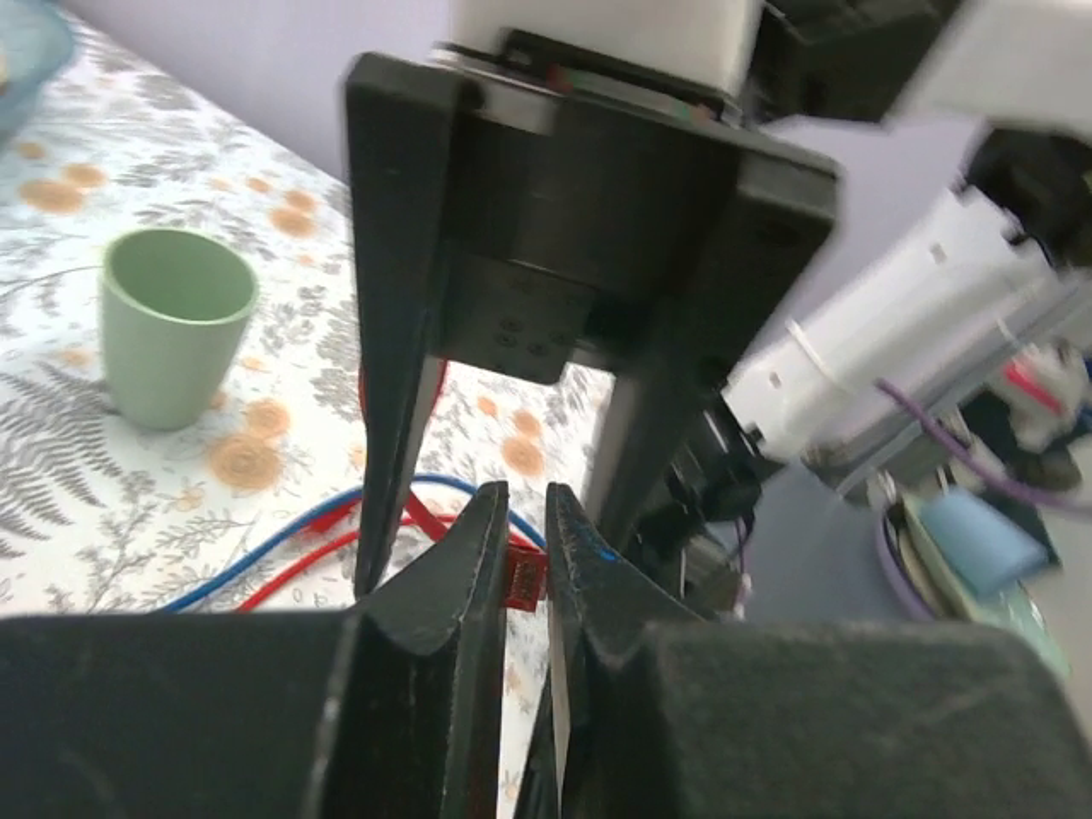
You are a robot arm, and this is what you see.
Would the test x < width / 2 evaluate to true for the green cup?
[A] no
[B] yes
B
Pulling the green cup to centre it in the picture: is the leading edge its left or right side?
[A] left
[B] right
B
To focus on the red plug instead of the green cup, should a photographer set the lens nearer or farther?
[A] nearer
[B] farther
A
